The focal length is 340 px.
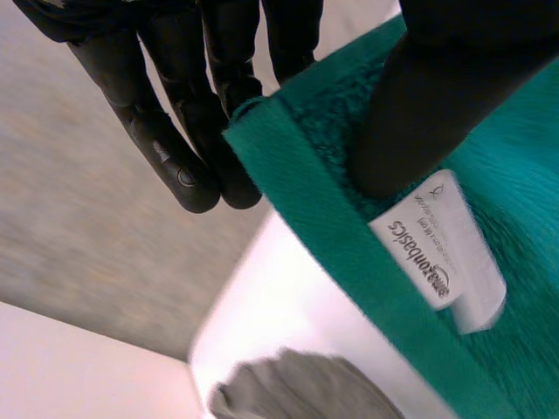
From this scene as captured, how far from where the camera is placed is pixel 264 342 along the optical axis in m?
0.531

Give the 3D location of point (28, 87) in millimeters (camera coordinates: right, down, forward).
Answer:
(-383, -190, 517)

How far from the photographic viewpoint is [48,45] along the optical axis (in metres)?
0.518

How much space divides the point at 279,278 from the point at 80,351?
0.343 metres

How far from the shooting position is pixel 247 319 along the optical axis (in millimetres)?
600

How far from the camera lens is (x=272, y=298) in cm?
57.5

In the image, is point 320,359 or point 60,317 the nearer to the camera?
point 320,359

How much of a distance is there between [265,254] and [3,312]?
16.98 inches

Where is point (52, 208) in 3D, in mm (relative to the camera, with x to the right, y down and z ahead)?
(-375, -7, 561)

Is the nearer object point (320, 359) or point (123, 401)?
point (320, 359)

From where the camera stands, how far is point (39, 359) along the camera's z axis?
485 millimetres

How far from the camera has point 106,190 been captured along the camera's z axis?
0.590 m

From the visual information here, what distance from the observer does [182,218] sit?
653 millimetres

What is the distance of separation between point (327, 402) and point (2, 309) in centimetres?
52.6

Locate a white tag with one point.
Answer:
[437, 253]

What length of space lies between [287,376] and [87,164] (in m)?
0.465

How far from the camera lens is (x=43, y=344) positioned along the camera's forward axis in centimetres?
51.7

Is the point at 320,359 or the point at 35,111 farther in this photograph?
the point at 35,111
